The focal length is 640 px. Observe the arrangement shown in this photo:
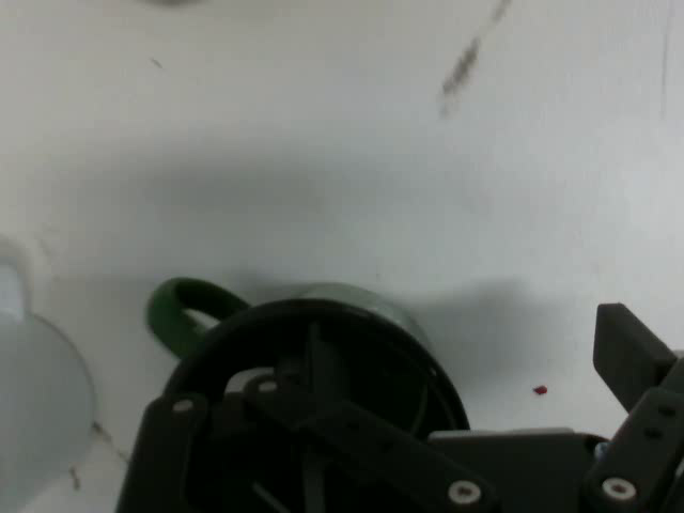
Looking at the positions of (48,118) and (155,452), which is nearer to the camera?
(155,452)

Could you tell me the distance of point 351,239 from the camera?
25.1 cm

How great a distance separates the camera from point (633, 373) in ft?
0.523

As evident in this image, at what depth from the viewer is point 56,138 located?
10.21 inches

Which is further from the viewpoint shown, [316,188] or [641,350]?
[316,188]

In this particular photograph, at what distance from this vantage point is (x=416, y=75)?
24.3cm

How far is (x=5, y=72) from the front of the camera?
0.259 metres

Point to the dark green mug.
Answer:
[398,369]

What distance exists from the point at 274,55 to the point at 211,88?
0.028 metres

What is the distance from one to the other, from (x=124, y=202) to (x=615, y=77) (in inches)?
7.55

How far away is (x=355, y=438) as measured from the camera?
11.1 centimetres

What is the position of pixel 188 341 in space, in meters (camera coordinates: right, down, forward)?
(-0.047, 0.026, 0.199)

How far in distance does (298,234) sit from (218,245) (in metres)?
0.033

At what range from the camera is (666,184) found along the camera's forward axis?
0.239 meters

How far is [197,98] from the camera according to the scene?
0.253 meters

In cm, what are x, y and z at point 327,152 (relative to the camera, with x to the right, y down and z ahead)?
(-0.6, -4.0, 24.9)

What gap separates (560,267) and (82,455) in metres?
0.205

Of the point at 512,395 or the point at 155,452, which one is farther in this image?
the point at 512,395
